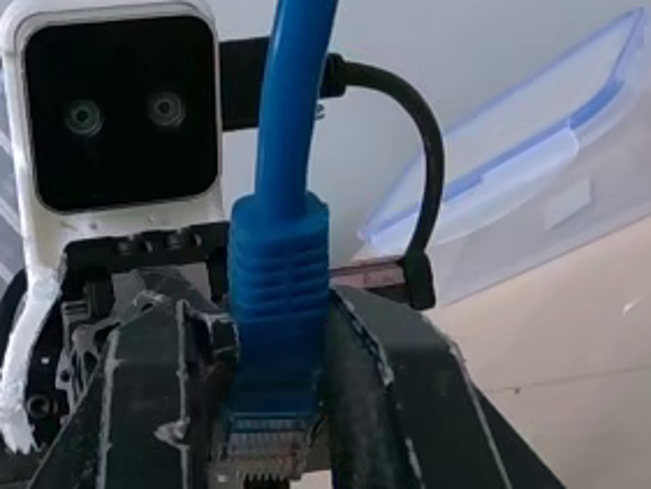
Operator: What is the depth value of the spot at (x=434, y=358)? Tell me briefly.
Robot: Depth: 8.0cm.
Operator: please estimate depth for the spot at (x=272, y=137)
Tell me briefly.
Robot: It's about 8.7cm away.
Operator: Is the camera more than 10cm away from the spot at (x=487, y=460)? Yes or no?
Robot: No
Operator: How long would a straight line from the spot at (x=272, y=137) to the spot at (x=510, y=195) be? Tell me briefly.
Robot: roughly 42.3cm
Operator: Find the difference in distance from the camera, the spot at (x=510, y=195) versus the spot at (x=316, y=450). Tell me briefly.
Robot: 38.3cm farther.
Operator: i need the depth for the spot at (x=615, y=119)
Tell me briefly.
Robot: 46.9cm from the camera.
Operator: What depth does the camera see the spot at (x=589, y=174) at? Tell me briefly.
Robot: Roughly 48.4cm.
